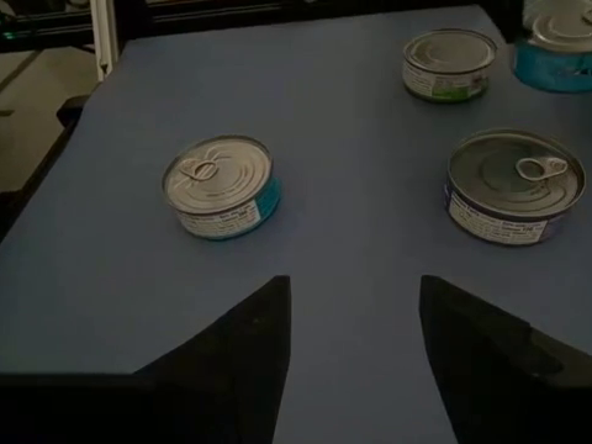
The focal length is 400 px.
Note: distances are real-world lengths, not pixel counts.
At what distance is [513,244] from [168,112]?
0.35m

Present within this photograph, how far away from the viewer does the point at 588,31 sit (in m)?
0.20

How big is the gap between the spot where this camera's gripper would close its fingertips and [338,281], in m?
0.15

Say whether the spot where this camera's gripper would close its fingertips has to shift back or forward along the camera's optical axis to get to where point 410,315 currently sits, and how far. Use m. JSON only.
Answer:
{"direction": "forward", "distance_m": 0.131}

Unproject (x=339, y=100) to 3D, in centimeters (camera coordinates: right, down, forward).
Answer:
(4.4, -12.0, 39.3)

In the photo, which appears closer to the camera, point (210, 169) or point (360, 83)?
point (210, 169)

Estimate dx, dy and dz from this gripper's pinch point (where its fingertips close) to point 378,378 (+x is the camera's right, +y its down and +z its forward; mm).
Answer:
(30, 67, 110)

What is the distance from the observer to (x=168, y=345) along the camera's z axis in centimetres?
25.2

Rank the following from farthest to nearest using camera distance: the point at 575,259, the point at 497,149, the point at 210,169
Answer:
the point at 210,169, the point at 497,149, the point at 575,259

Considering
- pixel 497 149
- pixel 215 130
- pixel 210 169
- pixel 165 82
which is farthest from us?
pixel 165 82

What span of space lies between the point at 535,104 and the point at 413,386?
0.28 m

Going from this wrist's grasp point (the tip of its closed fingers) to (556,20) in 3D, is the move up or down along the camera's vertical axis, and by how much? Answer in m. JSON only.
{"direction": "up", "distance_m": 0.128}

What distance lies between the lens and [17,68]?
264.6 cm

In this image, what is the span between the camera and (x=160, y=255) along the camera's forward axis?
0.30 m

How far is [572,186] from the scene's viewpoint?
0.24 metres

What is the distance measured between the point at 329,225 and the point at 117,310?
6.19 inches

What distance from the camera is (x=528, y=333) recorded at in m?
0.07

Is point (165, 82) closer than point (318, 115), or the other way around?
point (318, 115)

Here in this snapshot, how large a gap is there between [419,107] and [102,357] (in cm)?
32.3

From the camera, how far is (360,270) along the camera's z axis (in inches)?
10.42

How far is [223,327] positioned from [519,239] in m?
0.24

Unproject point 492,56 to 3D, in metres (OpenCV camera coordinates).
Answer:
(0.176, -0.148, 0.349)

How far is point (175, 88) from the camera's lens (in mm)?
454

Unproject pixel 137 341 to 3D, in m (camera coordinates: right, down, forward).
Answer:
(-0.100, 0.075, 0.257)

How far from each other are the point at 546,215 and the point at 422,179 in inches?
3.80

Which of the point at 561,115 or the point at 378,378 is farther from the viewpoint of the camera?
the point at 561,115

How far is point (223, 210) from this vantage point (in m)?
0.28
